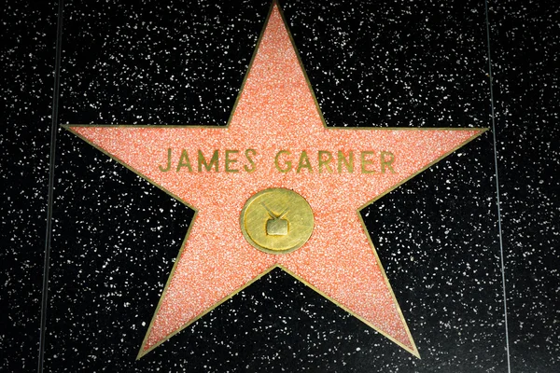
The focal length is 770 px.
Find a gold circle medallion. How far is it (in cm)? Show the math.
Position in the image: (276, 220)
Opposite edges: (240, 219), (313, 222)
Apparent size = √((313 - 240)² + (222 - 219)²) = 73 px
Actual size ≈ 14.5 cm
Distance = focal length · actual size / apparent size = 770 · 14.5 / 73 = 152.9 cm
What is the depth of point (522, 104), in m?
1.600
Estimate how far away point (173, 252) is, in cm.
154.8
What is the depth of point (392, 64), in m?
1.595
